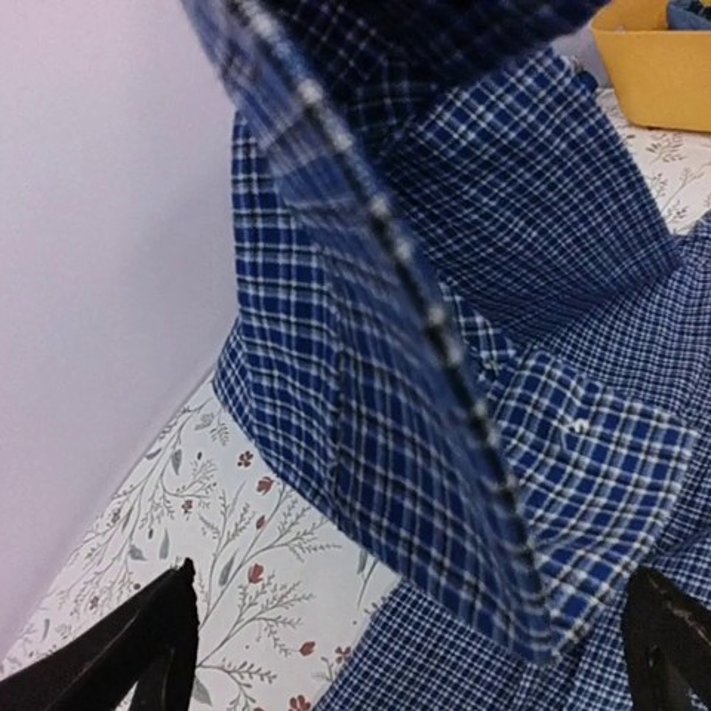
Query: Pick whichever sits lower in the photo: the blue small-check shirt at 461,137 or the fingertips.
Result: the fingertips
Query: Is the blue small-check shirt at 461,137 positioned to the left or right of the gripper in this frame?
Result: right
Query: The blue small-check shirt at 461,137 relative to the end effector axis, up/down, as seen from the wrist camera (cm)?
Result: 8.4 up
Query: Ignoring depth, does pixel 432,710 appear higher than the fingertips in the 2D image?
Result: no
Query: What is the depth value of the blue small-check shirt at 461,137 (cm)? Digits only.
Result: 12.4
